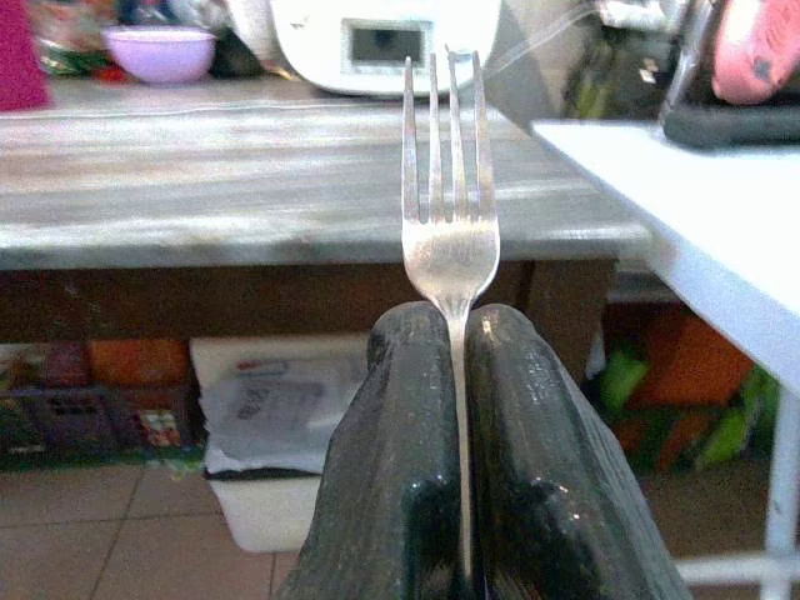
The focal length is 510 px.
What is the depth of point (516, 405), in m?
0.066
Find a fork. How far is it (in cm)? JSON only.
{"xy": [451, 240], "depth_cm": 11.6}
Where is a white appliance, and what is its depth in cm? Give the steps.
Pixel: (348, 46)
Edge pixels: (281, 47), (490, 47)
Span in pixels = 490 - 281 = 209 px
Actual span ≈ 26.3 cm
Depth = focal length × actual span / span in pixels = 510 × 26.3 / 209 = 64.2 cm
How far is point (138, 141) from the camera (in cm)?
44.8
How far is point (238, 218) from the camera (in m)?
0.311
